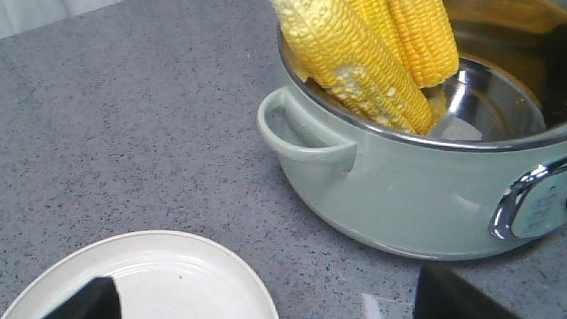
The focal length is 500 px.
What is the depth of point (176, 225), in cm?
42.5
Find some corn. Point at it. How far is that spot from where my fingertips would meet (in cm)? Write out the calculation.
Where the fingertips would meet: pixel (268, 301), depth ≈ 12.0 cm
Corn: pixel (340, 52), depth ≈ 30.4 cm
Forward = object depth - fingertip depth = 30.4 - 12.0 = 18.4 cm
Right of the fingertips ≈ 4.4 cm
Down from the fingertips ≈ -10.5 cm
Distance = sqrt(forward^2 + right^2 + down^2) = sqrt(18.4^2 + 4.4^2 + (-10.5)^2) = 21.6 cm
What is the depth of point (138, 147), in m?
0.490
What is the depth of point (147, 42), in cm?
60.9
